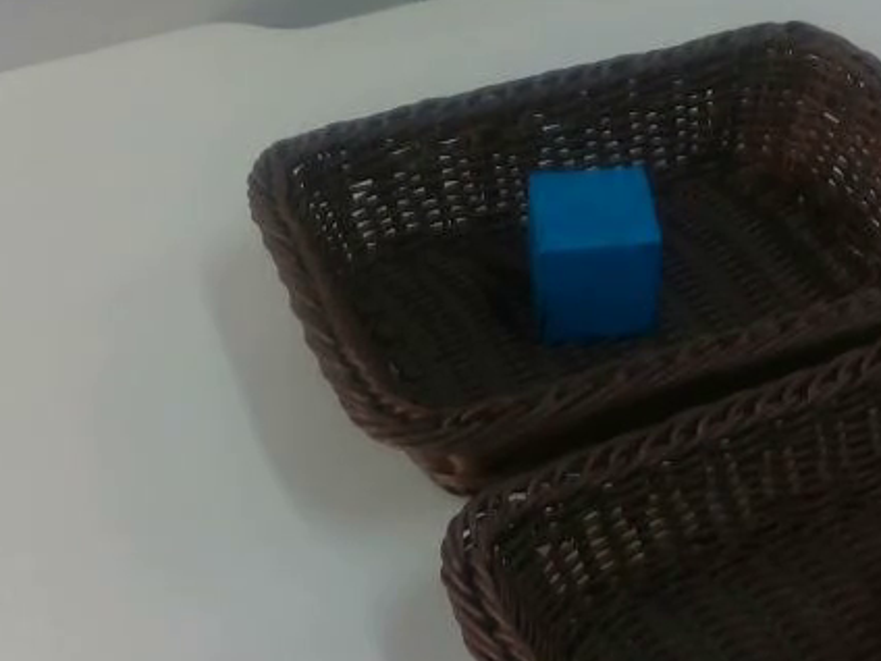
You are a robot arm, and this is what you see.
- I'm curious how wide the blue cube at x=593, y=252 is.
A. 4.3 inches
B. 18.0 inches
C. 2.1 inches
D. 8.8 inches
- C
